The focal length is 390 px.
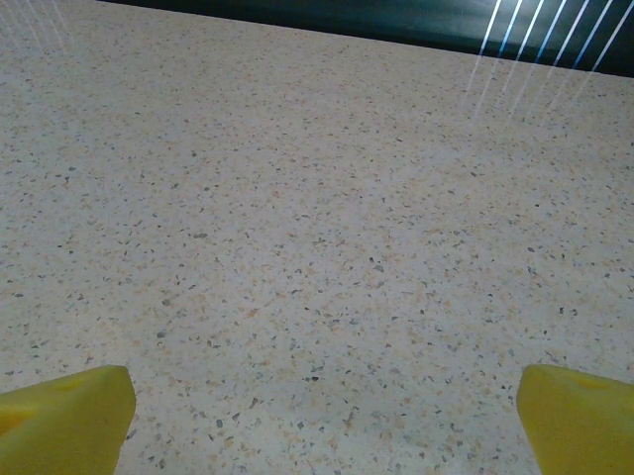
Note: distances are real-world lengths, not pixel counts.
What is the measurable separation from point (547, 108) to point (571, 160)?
6.9 centimetres

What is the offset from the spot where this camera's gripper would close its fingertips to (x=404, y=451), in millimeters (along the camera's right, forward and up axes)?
(33, 60, -49)

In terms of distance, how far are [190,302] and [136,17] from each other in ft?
1.19

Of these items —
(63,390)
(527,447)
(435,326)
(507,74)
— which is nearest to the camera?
(63,390)

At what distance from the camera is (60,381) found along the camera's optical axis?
82mm

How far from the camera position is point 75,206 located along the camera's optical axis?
0.23m

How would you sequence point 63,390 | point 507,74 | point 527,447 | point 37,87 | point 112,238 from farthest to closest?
point 507,74 > point 37,87 > point 112,238 > point 527,447 > point 63,390

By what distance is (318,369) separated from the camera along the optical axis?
17.3 cm

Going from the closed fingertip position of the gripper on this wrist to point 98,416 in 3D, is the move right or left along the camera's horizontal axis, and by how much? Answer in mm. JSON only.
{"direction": "left", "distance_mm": 48}

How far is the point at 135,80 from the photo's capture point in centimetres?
32.3

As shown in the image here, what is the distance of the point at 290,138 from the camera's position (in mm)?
280

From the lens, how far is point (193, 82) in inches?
12.76

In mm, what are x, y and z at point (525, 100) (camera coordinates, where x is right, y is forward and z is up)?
(175, 326, 120)

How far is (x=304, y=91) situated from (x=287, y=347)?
22.5 centimetres

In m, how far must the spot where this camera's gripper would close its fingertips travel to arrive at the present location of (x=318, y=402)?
0.08

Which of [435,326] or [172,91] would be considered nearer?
[435,326]

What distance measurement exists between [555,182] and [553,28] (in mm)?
204

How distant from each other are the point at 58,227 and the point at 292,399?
16.6 centimetres

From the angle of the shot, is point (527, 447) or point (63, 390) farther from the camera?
point (527, 447)

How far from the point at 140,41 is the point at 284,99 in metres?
0.17

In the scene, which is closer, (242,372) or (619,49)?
(242,372)

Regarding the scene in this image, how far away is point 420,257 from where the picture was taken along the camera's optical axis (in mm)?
215

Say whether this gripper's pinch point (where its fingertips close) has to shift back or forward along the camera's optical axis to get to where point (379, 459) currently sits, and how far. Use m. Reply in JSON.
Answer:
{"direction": "forward", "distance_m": 0.058}

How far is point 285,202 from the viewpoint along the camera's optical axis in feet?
0.78

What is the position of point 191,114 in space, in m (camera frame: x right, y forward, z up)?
(-0.097, 0.295, 0.097)

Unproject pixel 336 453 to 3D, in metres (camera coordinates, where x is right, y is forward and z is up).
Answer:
(0.007, 0.152, -0.084)

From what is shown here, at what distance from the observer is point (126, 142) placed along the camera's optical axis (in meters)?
0.27
